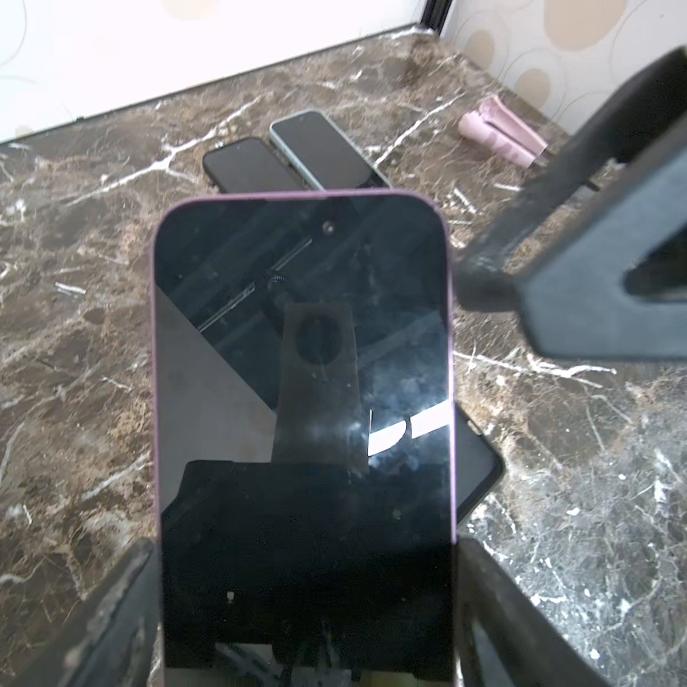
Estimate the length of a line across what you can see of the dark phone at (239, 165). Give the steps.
Real size ≈ 8.3 cm
Opposite edges: (203, 167), (283, 163)
Size in pixels = √((283 - 203)² + (167 - 163)²) = 80 px
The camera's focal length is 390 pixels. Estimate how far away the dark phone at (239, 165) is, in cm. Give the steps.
Distance from the camera = focal length × real size / size in pixels = 390 × 8.3 / 80 = 40.5 cm
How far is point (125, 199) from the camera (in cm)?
37.6
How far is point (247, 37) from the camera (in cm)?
50.8
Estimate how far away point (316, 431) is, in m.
0.093
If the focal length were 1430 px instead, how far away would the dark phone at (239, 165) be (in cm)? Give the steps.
Distance from the camera = focal length × real size / size in pixels = 1430 × 8.3 / 80 = 148.4 cm
